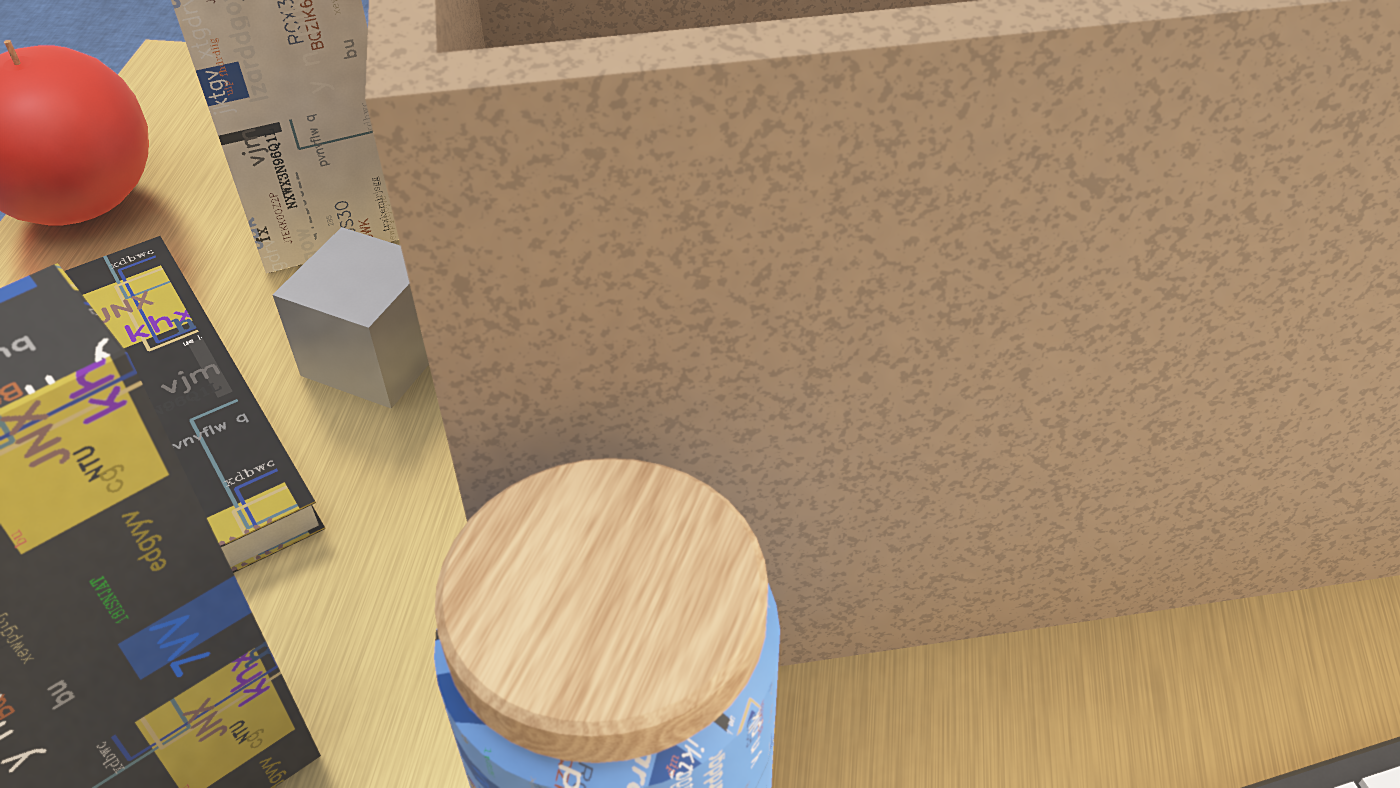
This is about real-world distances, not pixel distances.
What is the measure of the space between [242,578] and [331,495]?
0.042 m

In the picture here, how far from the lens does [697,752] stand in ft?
0.867

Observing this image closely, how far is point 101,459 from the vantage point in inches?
10.62

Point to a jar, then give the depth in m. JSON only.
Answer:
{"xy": [608, 634], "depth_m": 0.263}

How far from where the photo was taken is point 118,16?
1893 millimetres

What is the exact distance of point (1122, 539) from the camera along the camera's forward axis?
15.02 inches

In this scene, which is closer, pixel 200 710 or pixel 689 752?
pixel 689 752

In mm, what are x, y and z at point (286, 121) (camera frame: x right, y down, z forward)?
(-159, -105, 492)

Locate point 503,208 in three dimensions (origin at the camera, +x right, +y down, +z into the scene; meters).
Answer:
(-0.040, -0.038, 0.258)

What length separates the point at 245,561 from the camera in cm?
43.3

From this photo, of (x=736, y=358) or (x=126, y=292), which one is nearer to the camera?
(x=736, y=358)

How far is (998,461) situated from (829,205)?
0.108 metres

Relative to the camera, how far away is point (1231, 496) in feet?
1.228

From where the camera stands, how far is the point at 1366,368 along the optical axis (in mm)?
340

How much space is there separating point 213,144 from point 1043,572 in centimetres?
43.1

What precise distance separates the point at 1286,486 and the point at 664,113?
235mm

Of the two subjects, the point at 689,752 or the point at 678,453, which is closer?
the point at 689,752

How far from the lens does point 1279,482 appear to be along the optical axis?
0.373 m
